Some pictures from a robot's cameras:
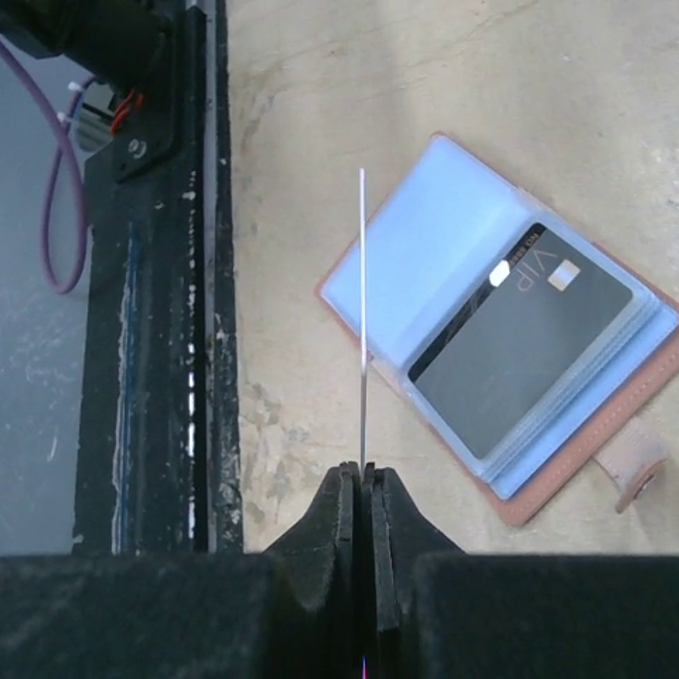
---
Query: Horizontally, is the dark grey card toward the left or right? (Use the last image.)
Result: Right.
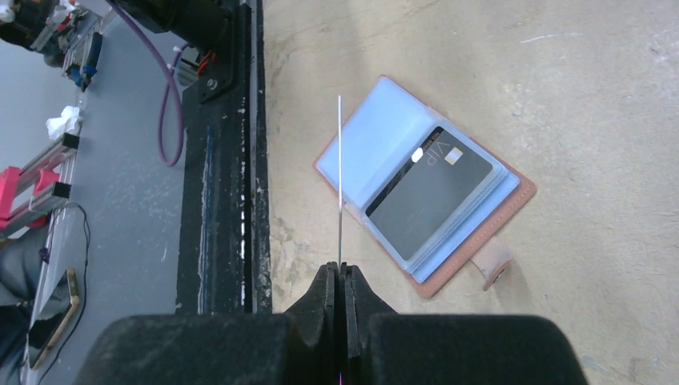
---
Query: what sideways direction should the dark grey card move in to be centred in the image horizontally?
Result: Left.
